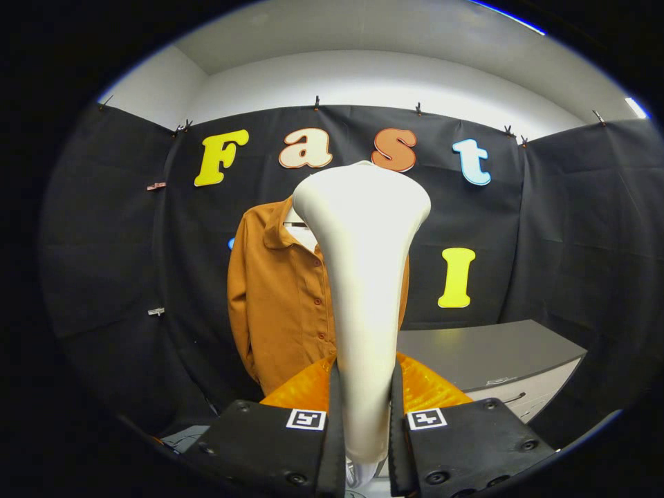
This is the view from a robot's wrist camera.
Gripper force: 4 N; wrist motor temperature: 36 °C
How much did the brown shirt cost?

I can't tell the shirt's price from a photo.

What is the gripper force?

4 N

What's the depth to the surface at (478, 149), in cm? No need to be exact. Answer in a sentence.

Along the camera's viewing axis, the surface at (478, 149) is 87 centimeters out.

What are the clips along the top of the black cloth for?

They are normally used to hold fabric in place.

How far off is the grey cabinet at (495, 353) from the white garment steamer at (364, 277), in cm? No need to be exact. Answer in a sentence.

Measured in 3D, the distance from the white garment steamer at (364, 277) to the grey cabinet at (495, 353) is 55 centimeters.

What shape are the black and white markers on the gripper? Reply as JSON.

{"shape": "square"}

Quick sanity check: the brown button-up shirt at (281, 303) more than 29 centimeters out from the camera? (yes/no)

Yes.

